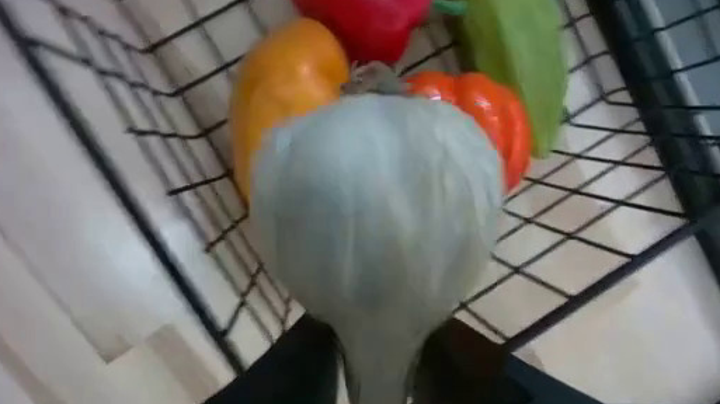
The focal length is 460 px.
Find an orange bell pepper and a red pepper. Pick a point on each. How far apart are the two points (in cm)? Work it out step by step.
Orange bell pepper: at (482, 97), depth ≈ 20.3 cm
Red pepper: at (372, 20), depth ≈ 20.6 cm
Difference in the image plane ≈ 6.0 cm
Depth difference = 20.6 − 20.3 = 0.3 cm
Straight-line distance = √(difference in the image plane² + depth difference²) = √(6.0² + 0.3²) = 6.0 cm
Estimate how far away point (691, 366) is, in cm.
32.7
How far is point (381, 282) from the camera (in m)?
0.078
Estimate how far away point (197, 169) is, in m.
0.256
